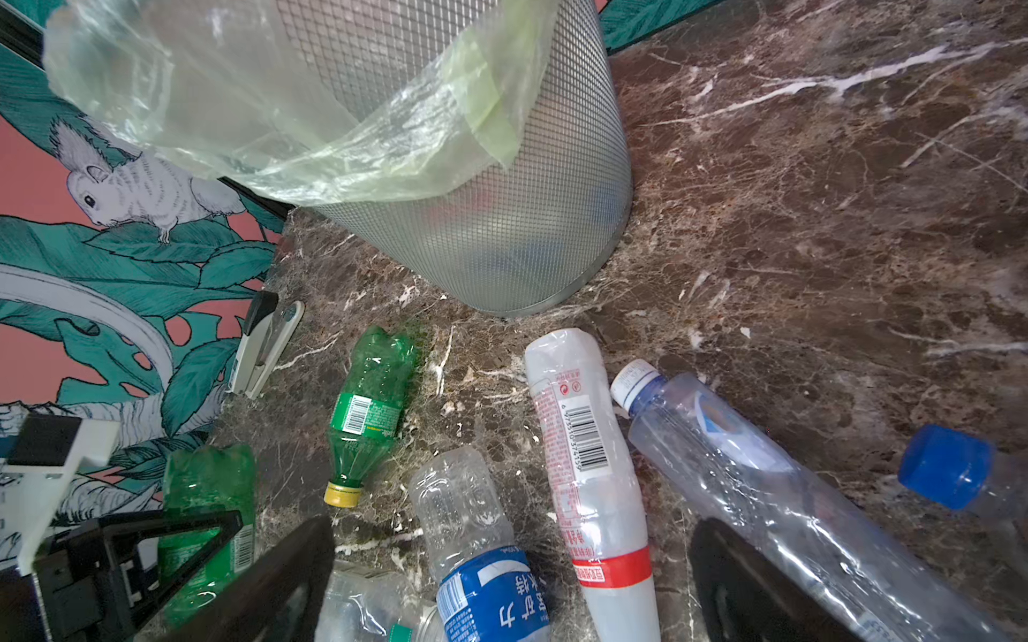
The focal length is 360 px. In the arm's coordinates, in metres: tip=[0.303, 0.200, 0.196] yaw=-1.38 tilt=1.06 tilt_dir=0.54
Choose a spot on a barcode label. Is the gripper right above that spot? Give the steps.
Barcode label: at (451, 598)
Where the gripper would land: (636, 538)
Offset right in the image ≈ -0.110 m
Offset up in the image ≈ -0.030 m
Image right, in the arm's axes = (cos(yaw), sin(yaw)) = (cos(-1.38), sin(-1.38)) = (0.190, -0.982)
Image up, in the arm's axes = (-sin(yaw), cos(yaw)) = (0.982, 0.190)
Move = offset right × image right + offset up × image up = -0.110 × (0.190, -0.982) + (-0.030) × (0.982, 0.190) = (-0.050, 0.102) m
Target = tip + move = (0.303, 0.200) + (-0.050, 0.102) = (0.253, 0.302) m
Distance to move = √((-0.050)² + 0.102²) = 0.114 m
Lined up (within 0.02 m)? 0.114 ≥ 0.02, so no
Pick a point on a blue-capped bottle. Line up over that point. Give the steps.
Blue-capped bottle: at (490, 591)
Where the gripper would land: (636, 538)
Offset right in the image ≈ -0.086 m
Offset up in the image ≈ -0.026 m
Image right, in the arm's axes = (cos(yaw), sin(yaw)) = (cos(-1.38), sin(-1.38)) = (0.190, -0.982)
Image up, in the arm's axes = (-sin(yaw), cos(yaw)) = (0.982, 0.190)
Move = offset right × image right + offset up × image up = -0.086 × (0.190, -0.982) + (-0.026) × (0.982, 0.190) = (-0.042, 0.080) m
Target = tip + move = (0.303, 0.200) + (-0.042, 0.080) = (0.261, 0.280) m
Distance to move = √((-0.042)² + 0.080²) = 0.090 m
Lined up already (within 0.02 m)? 0.090 ≥ 0.02, so no
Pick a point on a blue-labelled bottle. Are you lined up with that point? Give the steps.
Blue-labelled bottle: at (733, 473)
Where the gripper would land: (636, 538)
Offset right in the image ≈ 0.056 m
Offset up in the image ≈ 0.026 m
Image right, in the arm's axes = (cos(yaw), sin(yaw)) = (cos(-1.38), sin(-1.38)) = (0.190, -0.982)
Image up, in the arm's axes = (-sin(yaw), cos(yaw)) = (0.982, 0.190)
Move = offset right × image right + offset up × image up = 0.056 × (0.190, -0.982) + 0.026 × (0.982, 0.190) = (0.036, -0.050) m
Target = tip + move = (0.303, 0.200) + (0.036, -0.050) = (0.339, 0.150) m
Distance to move = √(0.036² + (-0.050)²) = 0.062 m
Lined up (within 0.02 m)? 0.062 ≥ 0.02, so no
